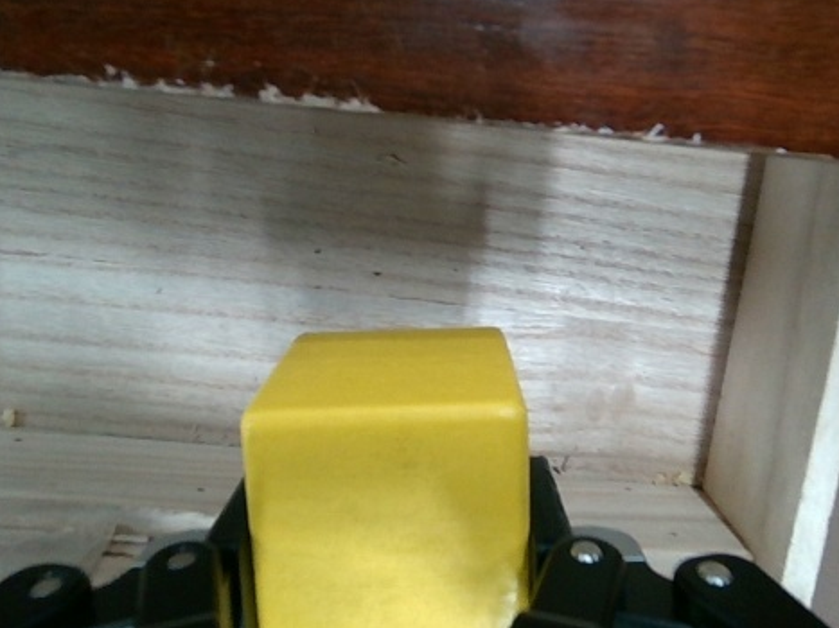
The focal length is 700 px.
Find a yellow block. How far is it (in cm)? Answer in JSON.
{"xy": [383, 438], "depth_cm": 12.0}
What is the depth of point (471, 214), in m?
0.216
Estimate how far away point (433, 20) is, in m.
0.122
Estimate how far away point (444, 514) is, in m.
0.121
